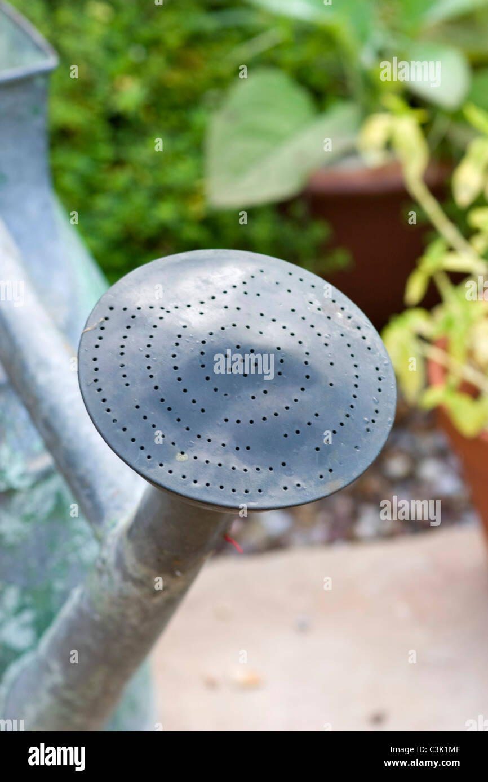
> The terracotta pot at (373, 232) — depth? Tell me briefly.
Maybe 154 cm.
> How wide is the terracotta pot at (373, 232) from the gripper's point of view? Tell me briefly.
I'd estimate 19 cm.
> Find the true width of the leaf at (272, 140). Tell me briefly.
It's about 14 cm across.
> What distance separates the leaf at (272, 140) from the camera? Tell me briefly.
Depth: 145 cm.
